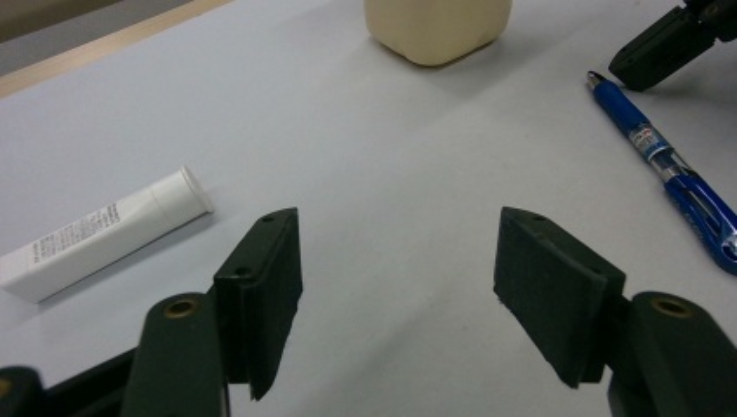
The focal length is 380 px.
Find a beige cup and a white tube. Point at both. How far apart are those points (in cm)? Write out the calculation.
Beige cup: at (431, 30), depth ≈ 23.0 cm
White tube: at (58, 259), depth ≈ 16.6 cm
Difference in the image plane ≈ 22.0 cm
Depth difference = 23.0 − 16.6 = 6.4 cm
Straight-line distance = √(difference in the image plane² + depth difference²) = √(22.0² + 6.4²) = 22.9 cm
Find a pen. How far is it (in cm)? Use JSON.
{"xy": [704, 209], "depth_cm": 16.0}
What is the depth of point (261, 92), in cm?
26.1
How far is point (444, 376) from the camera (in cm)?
13.8
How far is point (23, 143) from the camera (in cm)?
25.2
